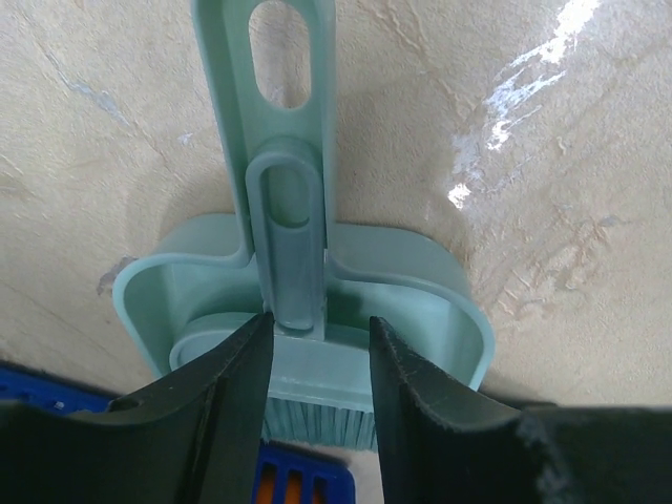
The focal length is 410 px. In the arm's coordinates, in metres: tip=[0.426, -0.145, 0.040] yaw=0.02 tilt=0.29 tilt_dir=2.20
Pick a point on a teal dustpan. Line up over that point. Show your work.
Teal dustpan: pixel (441, 284)
Going straight down, the gripper lands at: (320, 321)
Gap right in the picture ≈ 0.040 m
Gap up in the picture ≈ 0.027 m
Picture right, in the arm's axes = (cos(yaw), sin(yaw)) = (cos(0.02), sin(0.02)) = (1.000, 0.020)
Picture up, in the arm's axes = (-sin(yaw), cos(yaw)) = (-0.020, 1.000)
Move = gap right · picture right + gap up · picture up = 0.040 · (1.000, 0.020) + 0.027 · (-0.020, 1.000) = (0.039, 0.028) m
Target = tip + move = (0.426, -0.145) + (0.039, 0.028) = (0.465, -0.117) m
Distance to move = √(0.039² + 0.028²) = 0.048 m
Already lined up (within 0.02 m)? 0.048 ≥ 0.02, so no
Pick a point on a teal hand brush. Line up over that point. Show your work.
Teal hand brush: pixel (286, 226)
Going straight down, the gripper lands at: (320, 321)
Gap right in the picture ≈ -0.008 m
Gap up in the picture ≈ 0.043 m
Picture right, in the arm's axes = (cos(yaw), sin(yaw)) = (cos(0.02), sin(0.02)) = (1.000, 0.020)
Picture up, in the arm's axes = (-sin(yaw), cos(yaw)) = (-0.020, 1.000)
Move = gap right · picture right + gap up · picture up = -0.008 · (1.000, 0.020) + 0.043 · (-0.020, 1.000) = (-0.009, 0.043) m
Target = tip + move = (0.426, -0.145) + (-0.009, 0.043) = (0.417, -0.102) m
Distance to move = √((-0.009)² + 0.043²) = 0.044 m
Already lined up (within 0.02 m)? 0.044 ≥ 0.02, so no
